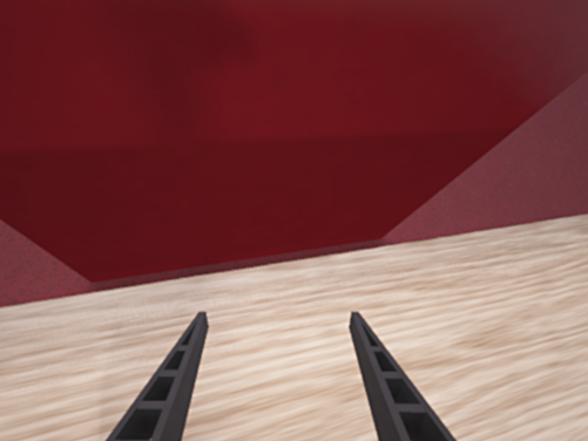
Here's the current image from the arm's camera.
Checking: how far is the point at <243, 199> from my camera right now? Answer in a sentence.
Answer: The estimated depth of the point at <243, 199> from the camera is 81.8 cm.
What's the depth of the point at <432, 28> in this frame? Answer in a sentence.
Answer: In camera coordinates, the point at <432, 28> has a depth of 52.4 cm.
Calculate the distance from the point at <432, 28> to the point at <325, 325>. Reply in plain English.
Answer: Straight-line distance, the point at <432, 28> to the point at <325, 325>: 53.8 cm.
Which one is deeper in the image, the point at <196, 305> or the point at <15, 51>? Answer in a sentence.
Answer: Of the point at <15, 51> and the point at <196, 305>, the camera is farther from the point at <15, 51>.
